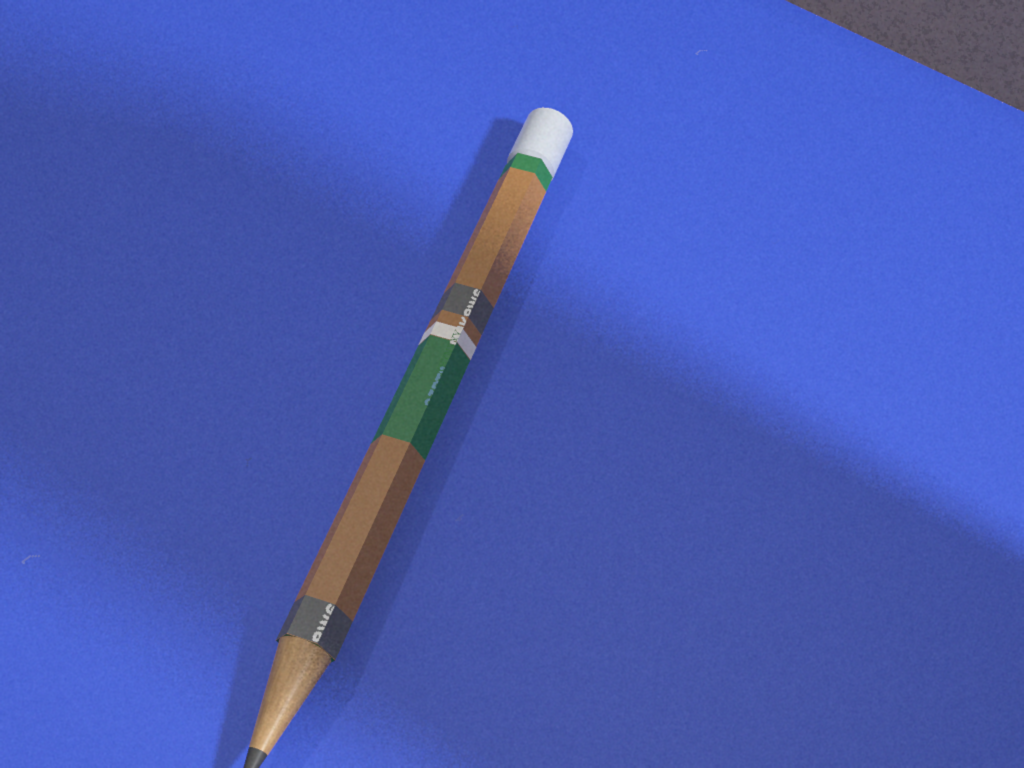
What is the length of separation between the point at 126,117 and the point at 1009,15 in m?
0.18

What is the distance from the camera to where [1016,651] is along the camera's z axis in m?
0.20

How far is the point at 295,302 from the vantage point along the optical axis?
234 mm

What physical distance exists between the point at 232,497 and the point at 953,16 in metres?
0.17

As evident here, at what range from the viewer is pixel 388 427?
8.16 inches

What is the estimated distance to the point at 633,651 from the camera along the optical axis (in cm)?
19.5

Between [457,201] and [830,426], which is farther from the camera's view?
[457,201]

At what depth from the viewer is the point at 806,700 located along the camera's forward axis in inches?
7.51

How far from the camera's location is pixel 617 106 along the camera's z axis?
26.5 cm

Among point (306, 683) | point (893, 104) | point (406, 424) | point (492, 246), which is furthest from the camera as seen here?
point (893, 104)

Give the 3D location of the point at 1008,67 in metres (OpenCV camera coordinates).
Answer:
(0.101, -0.065, 0.261)

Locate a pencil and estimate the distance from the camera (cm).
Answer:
(407, 432), 20.7 cm

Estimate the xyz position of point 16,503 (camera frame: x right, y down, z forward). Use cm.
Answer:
(-8.1, 1.9, 20.9)

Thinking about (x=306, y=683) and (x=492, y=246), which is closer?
(x=306, y=683)

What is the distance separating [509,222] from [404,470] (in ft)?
0.18

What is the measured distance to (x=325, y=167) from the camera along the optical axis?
254mm

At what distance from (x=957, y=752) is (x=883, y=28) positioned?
15.7 cm

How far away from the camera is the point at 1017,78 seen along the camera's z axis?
0.857 feet
